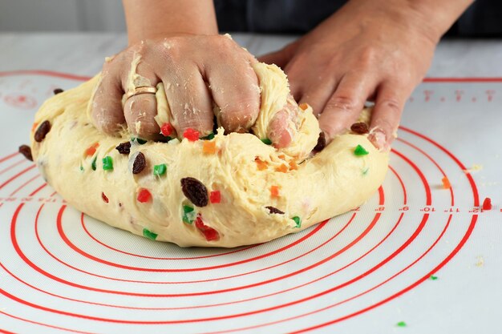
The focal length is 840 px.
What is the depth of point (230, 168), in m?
0.432
